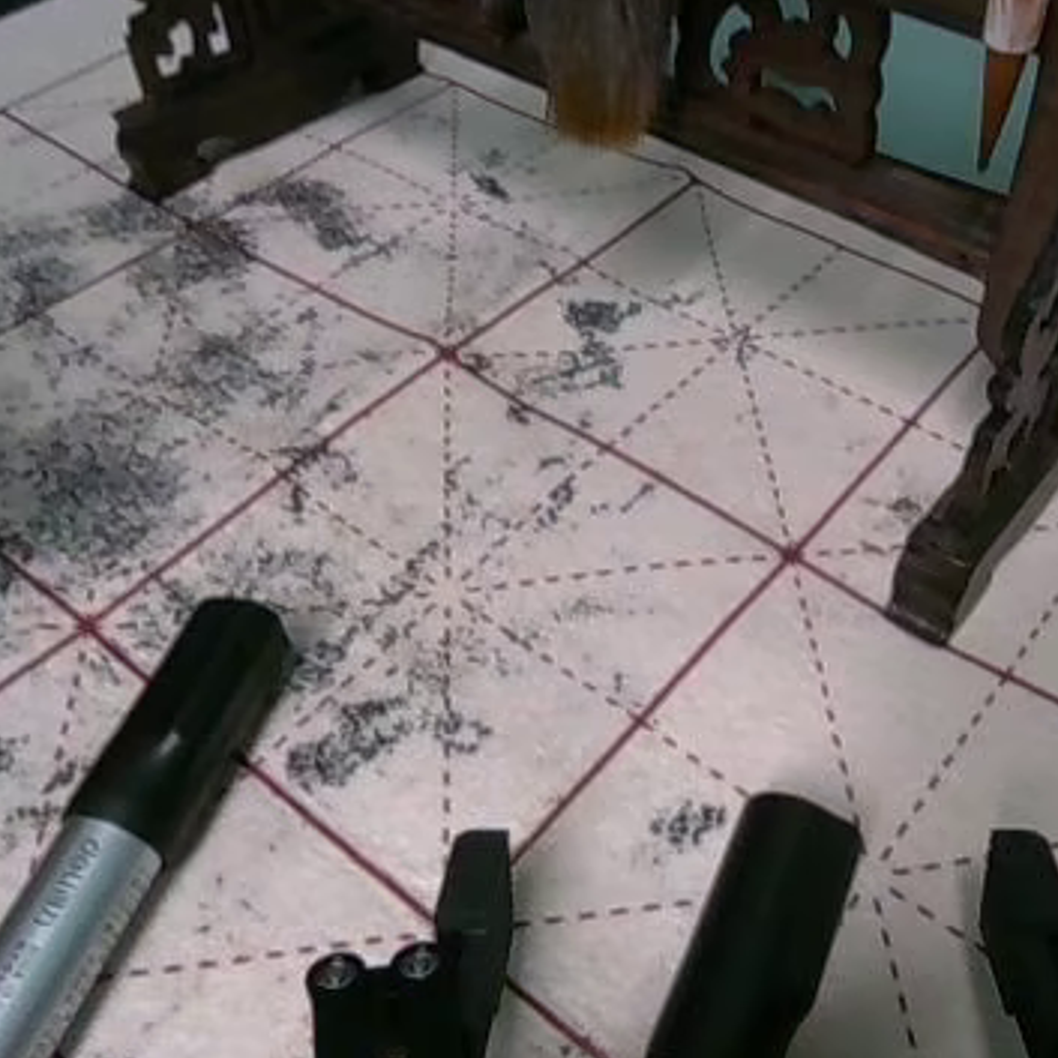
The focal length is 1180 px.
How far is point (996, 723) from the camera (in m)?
0.218
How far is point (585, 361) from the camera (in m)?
0.286
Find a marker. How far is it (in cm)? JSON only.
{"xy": [133, 822], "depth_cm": 18.9}
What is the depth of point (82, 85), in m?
0.373
